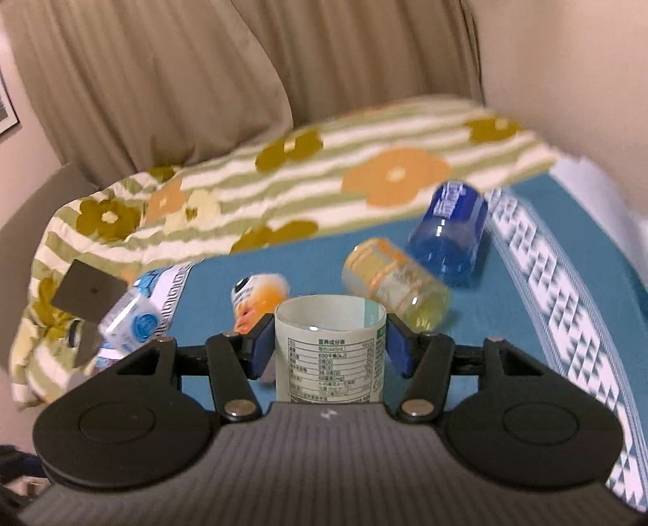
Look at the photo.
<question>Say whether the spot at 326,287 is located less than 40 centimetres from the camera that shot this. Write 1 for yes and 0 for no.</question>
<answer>1</answer>
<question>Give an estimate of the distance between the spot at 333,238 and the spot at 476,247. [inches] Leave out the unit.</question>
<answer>7.1</answer>
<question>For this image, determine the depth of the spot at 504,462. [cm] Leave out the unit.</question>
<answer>3.7</answer>
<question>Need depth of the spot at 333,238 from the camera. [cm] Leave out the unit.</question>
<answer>36.8</answer>
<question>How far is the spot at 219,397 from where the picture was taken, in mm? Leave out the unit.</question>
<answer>61</answer>
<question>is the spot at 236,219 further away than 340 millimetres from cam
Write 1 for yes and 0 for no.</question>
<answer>1</answer>
